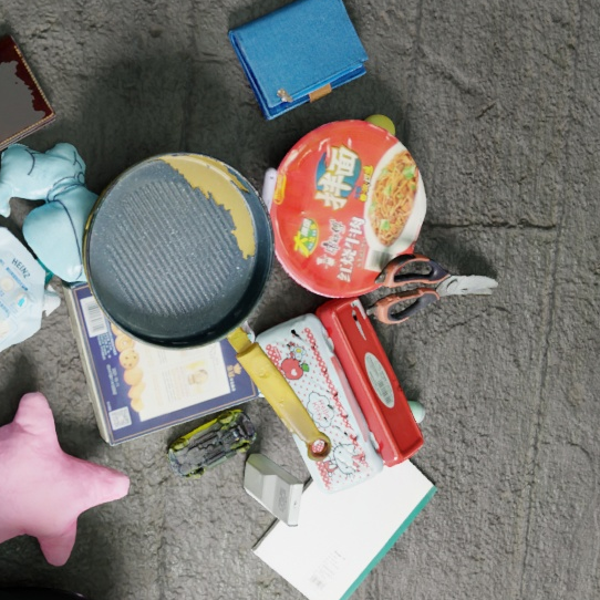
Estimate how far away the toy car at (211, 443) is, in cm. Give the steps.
Opposite edges: (171, 466), (252, 422)
Physical size parallel to the image plane: about 10.4 cm
Size in pixels = sqrt((252 - 171)^2 + (466 - 422)^2) = 92 px
Focal length: about 1020 px
Depth = focal length * physical size / size in pixels = 1020 * 10.4 / 92 = 115.3 cm
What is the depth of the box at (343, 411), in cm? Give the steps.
Opposite edges: (297, 316), (366, 480)
Physical size parallel to the image plane: about 20.2 cm
Size in pixels = sqrt((366 - 297)^2 + (480 - 316)^2) = 178 px
Depth = focal length * physical size / size in pixels = 1020 * 20.2 / 178 = 115.8 cm
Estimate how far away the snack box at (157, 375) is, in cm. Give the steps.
Opposite edges: (78, 283), (129, 440)
Physical size parallel to the image plane: about 17.9 cm
Size in pixels = sqrt((129 - 78)^2 + (440 - 283)^2) = 165 px
Depth = focal length * physical size / size in pixels = 1020 * 17.9 / 165 = 110.7 cm
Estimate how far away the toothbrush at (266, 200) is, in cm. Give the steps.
Opposite edges: (272, 168), (248, 339)
Physical size parallel to the image plane: about 18.3 cm
Size in pixels = sqrt((272 - 248)^2 + (339 - 168)^2) = 173 px
Depth = focal length * physical size / size in pixels = 1020 * 18.3 / 173 = 107.9 cm
